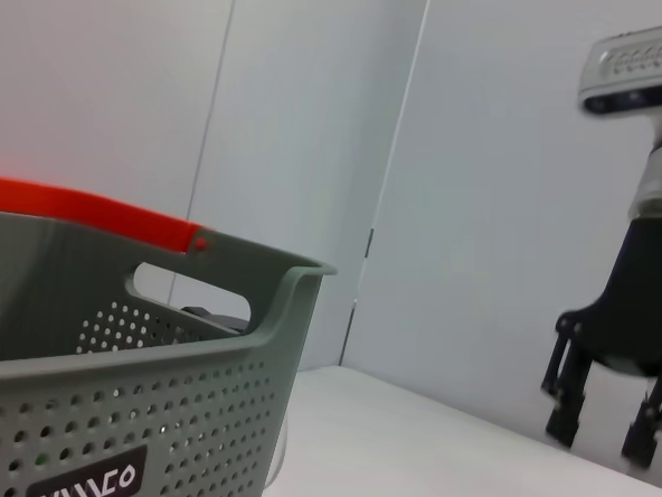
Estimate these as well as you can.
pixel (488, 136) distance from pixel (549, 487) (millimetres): 449
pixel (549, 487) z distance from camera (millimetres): 710
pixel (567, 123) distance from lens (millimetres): 878
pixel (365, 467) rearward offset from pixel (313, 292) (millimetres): 250
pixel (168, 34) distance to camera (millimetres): 577
